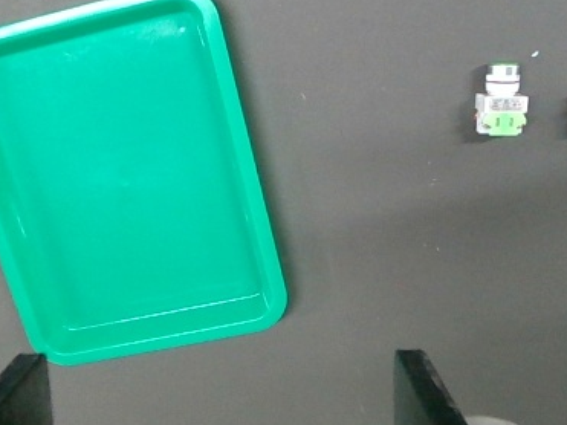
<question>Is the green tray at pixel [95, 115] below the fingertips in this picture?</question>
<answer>No</answer>
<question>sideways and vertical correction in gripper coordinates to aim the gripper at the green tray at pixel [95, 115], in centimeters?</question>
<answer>Left: 14.6 cm, up: 7.6 cm</answer>
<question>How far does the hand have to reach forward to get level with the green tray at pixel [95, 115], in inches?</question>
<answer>Around 15.7 in</answer>
